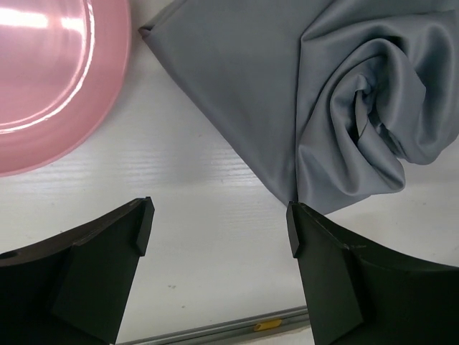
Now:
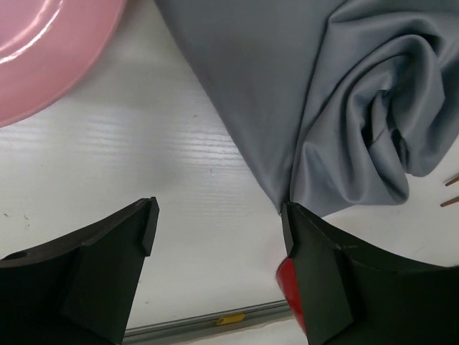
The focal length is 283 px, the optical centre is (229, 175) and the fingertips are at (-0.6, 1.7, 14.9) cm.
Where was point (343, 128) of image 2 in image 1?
[332, 128]
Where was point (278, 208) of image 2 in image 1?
[290, 209]
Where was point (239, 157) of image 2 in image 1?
[244, 166]
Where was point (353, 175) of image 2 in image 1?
[348, 170]
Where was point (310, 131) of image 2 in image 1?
[302, 135]
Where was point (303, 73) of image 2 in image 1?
[287, 86]
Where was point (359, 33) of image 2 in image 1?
[329, 46]
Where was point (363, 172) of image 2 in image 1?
[355, 165]
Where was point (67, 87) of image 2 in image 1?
[95, 126]
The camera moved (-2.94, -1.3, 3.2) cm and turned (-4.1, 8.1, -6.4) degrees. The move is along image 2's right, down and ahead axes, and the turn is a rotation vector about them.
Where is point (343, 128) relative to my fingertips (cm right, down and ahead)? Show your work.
Match in image 1: (332, 128)
Lens distortion: small
Without the rotation = (332, 128) rotated by (4.1, -8.1, 6.4) degrees = (295, 119)
Shift in x = 295 − 343 = -48 px
Pixels from centre = 295 − 229 = 66 px
Depth = (focal length × move right − pixels from centre × move ahead) ÷ shift = (283 × (-2.94) − 66 × 3.2) ÷ (-48) = (-832.02 − 211.2) ÷ (-48) = -1043.22 ÷ (-48) = 21.7 cm
Right of the camera = (x − centre x) × depth ÷ focal length = (343 − 229) × 21.7 ÷ 283 = 8.7 cm
Down from the camera = (y − centre y) × depth ÷ focal length = (128 − 175) × 21.7 ÷ 283 = -3.6 cm
From the fingertips = (right, down, depth) − fingertips = (8.7, -3.6, 21.7) − (-0.6, 1.7, 14.9) = (9.3, -5.3, 6.8) cm
Between the fingers? no
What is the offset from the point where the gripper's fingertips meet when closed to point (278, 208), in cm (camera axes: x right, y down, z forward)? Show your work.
Match in image 1: (290, 209)
Lens distortion: small
Without the rotation = (290, 209) rotated by (4.1, -8.1, 6.4) degrees = (246, 192)
Shift in x = 246 − 278 = -32 px
Pixels from centre = 246 − 229 = 17 px
Depth = (focal length × move right − pixels from centre × move ahead) ÷ shift = (283 × (-2.94) − 17 × 3.2) ÷ (-32) = (-832.02 − 54.4) ÷ (-32) = -886.42 ÷ (-32) = 27.7 cm
Right of the camera = (x − centre x) × depth ÷ focal length = (278 − 229) × 27.7 ÷ 283 = 4.8 cm
Down from the camera = (y − centre y) × depth ÷ focal length = (208 − 175) × 27.7 ÷ 283 = 3.2 cm
From the fingertips = (right, down, depth) − fingertips = (4.8, 3.2, 27.7) − (-0.6, 1.7, 14.9) = (5.4, 1.5, 12.8) cm
Between the fingers? no
